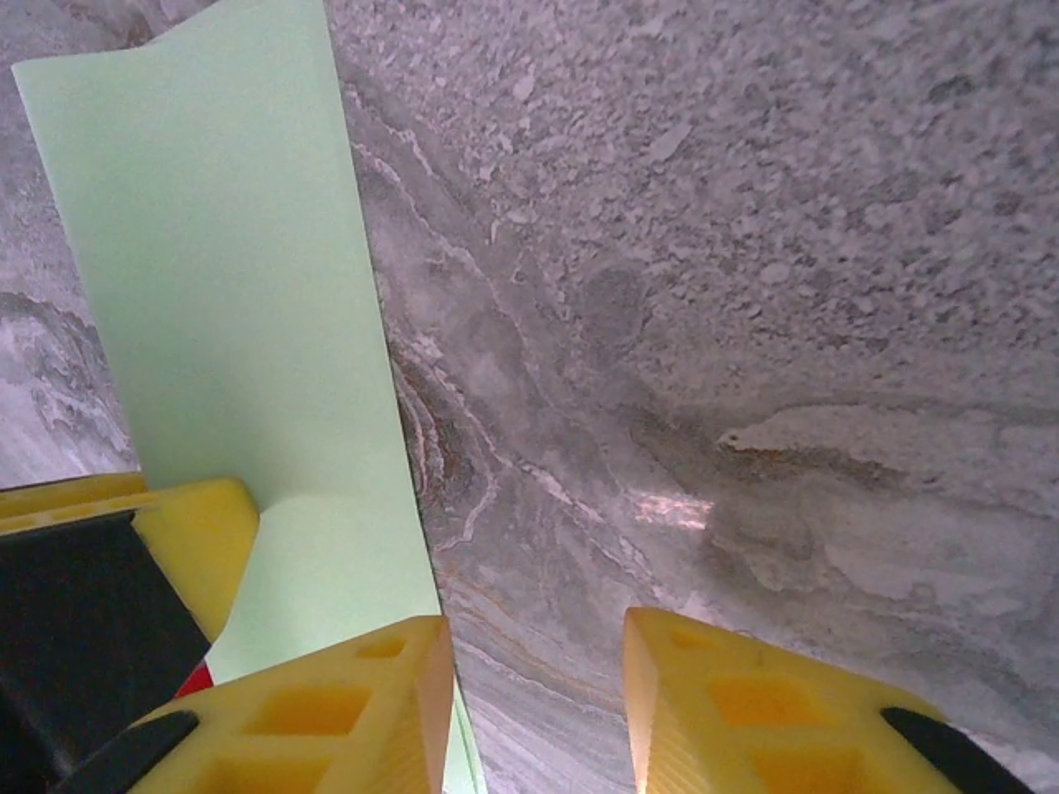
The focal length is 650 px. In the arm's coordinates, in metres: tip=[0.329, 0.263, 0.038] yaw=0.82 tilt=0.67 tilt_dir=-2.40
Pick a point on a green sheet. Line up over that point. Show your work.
Green sheet: at (196, 148)
Where the gripper would land: (619, 566)
Offset right in the picture ≈ -0.105 m
Offset up in the picture ≈ 0.067 m
Picture right, in the arm's axes = (cos(yaw), sin(yaw)) = (cos(0.82), sin(0.82)) = (0.682, 0.731)
Picture up, in the arm's axes = (-sin(yaw), cos(yaw)) = (-0.731, 0.682)
Move = offset right × picture right + offset up × picture up = -0.105 × (0.682, 0.731) + 0.067 × (-0.731, 0.682) = (-0.121, -0.031) m
Goal = tip + move = (0.329, 0.263) + (-0.121, -0.031) = (0.208, 0.232) m
Distance to move = √((-0.121)² + (-0.031)²) = 0.125 m
Lined up to begin with (within 0.02 m)? 0.125 ≥ 0.02, so no
